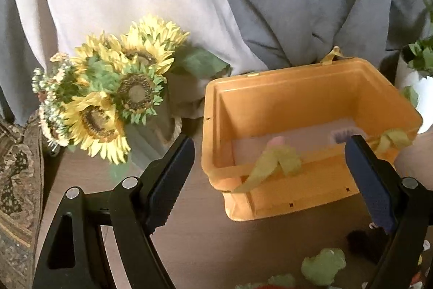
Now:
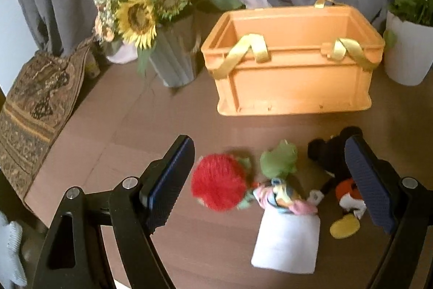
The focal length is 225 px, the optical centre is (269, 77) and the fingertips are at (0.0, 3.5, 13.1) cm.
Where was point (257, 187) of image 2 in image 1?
out of view
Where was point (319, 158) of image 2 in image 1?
[363, 251]
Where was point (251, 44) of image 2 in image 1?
[279, 160]
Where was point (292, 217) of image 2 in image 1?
out of view
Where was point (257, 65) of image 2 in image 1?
[281, 176]
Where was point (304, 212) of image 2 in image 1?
out of view
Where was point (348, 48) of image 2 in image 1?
[394, 141]
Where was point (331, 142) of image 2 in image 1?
[373, 234]
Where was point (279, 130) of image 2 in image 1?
[308, 228]
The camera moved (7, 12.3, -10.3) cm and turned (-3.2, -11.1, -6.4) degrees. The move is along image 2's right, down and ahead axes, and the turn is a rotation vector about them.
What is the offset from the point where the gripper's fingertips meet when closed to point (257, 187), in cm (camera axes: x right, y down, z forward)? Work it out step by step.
Same point in image 1: out of view, so can't triangulate
Depth by eye ≈ 27.5 cm
Right of the camera ≈ -1.6 cm
Down from the camera ≈ 14.7 cm
From the fingertips = (right, down, depth) - fingertips = (-1.6, 14.7, 27.5) - (0.0, 3.5, 13.1) = (-1.6, 11.2, 14.4) cm
Would closing now pinch that exact spot? no
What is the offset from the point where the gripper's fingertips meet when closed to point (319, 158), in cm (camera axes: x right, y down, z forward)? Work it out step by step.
Same point in image 1: (363, 251)
Lens distortion: too large to triangulate
Depth by eye ≈ 29.8 cm
Right of the camera ≈ 7.1 cm
Down from the camera ≈ 11.4 cm
From the fingertips = (right, down, depth) - fingertips = (7.1, 11.4, 29.8) - (0.0, 3.5, 13.1) = (7.1, 7.9, 16.7) cm
Would closing now pinch that exact spot? no
